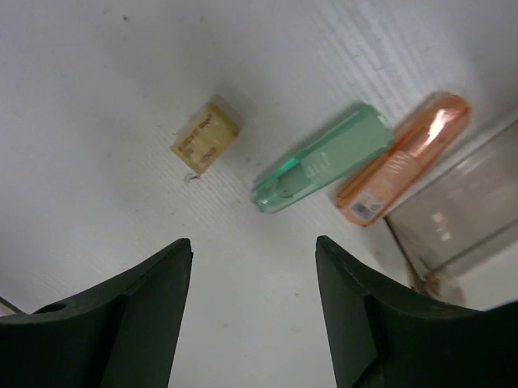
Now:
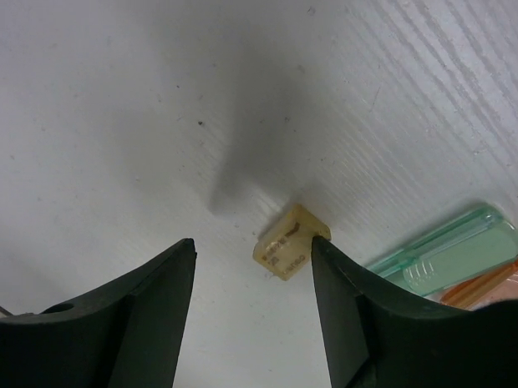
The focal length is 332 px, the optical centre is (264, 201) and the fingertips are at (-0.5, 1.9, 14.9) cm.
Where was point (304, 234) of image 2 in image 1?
[215, 127]
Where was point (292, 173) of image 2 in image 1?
[206, 70]
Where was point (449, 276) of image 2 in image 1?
[340, 166]
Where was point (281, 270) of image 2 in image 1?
[195, 162]
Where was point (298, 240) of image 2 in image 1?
[210, 132]
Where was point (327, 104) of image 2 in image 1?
[235, 6]
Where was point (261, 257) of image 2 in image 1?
[177, 148]
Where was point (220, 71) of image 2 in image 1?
out of view
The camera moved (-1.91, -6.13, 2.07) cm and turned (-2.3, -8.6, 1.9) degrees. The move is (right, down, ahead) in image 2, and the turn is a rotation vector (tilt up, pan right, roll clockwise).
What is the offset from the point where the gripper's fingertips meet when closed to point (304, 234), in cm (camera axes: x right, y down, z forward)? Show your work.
In image 1: (215, 127)
Lens distortion: small
Corrected for the turn = (215, 127) rotated by (2.3, 8.6, -1.9) degrees = (262, 115)
Shift in y = 115 − 234 = -119 px
Pixels from centre = 115 − 201 = -86 px
Depth = (focal length × move down − pixels from centre × move ahead) / shift = (332 × (-6.13) − (-86) × 2.07) / (-119) = (-2035.16 − (-178.02)) / (-119) = -1857.14 / (-119) = 15.6 cm
Right of the camera = (x − centre x) × depth / focal length = (304 − 264) × 15.6 / 332 = 1.9 cm
Down from the camera = (y − centre y) × depth / focal length = (234 − 201) × 15.6 / 332 = 1.6 cm
From the fingertips = (right, down, depth) − fingertips = (1.9, 1.6, 15.6) − (-0.5, 1.9, 14.9) = (2.4, -0.3, 0.7) cm
Between the fingers? maybe
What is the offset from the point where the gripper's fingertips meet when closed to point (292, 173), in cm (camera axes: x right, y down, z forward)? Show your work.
In image 1: (206, 70)
Lens distortion: small
Corrected for the turn = (206, 70) rotated by (2.3, 8.6, -1.9) degrees = (251, 58)
Shift in y = 58 − 173 = -115 px
Pixels from centre = 58 − 201 = -143 px
Depth = (focal length × move down − pixels from centre × move ahead) / shift = (332 × (-6.13) − (-143) × 2.07) / (-115) = (-2035.16 − (-296.01)) / (-115) = -1739.15 / (-115) = 15.1 cm
Right of the camera = (x − centre x) × depth / focal length = (292 − 264) × 15.1 / 332 = 1.3 cm
Down from the camera = (y − centre y) × depth / focal length = (173 − 201) × 15.1 / 332 = -1.3 cm
From the fingertips = (right, down, depth) − fingertips = (1.3, -1.3, 15.1) − (-0.5, 1.9, 14.9) = (1.8, -3.2, 0.2) cm
Between the fingers? no
